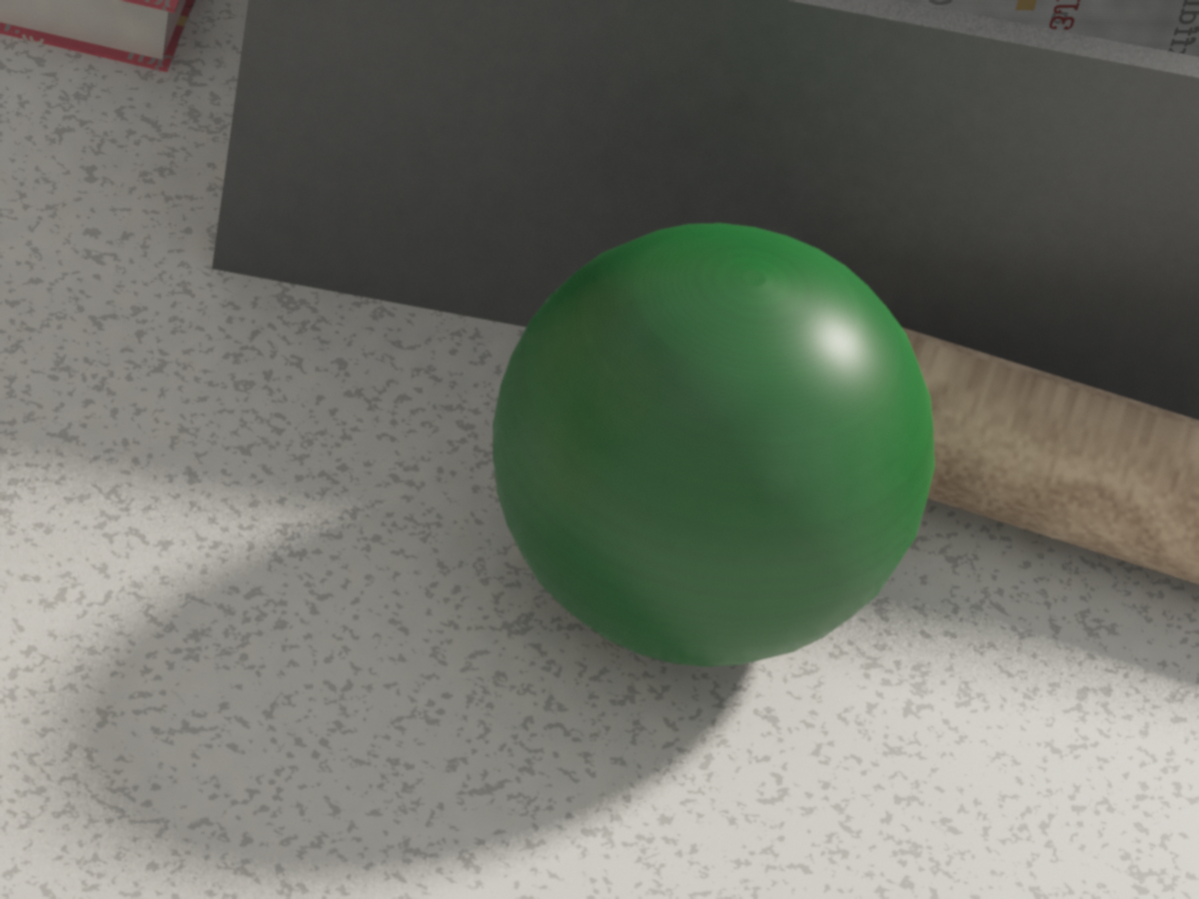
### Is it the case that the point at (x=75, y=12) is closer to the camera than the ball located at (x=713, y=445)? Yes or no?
No.

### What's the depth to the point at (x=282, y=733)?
Seen from the camera, the point at (x=282, y=733) lies at a depth of 25.9 inches.

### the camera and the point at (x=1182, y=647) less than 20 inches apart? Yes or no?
No.

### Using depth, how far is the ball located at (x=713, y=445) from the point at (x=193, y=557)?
The straight-line distance between the ball located at (x=713, y=445) and the point at (x=193, y=557) is 3.6 inches.

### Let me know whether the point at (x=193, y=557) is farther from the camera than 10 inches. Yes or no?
Yes.

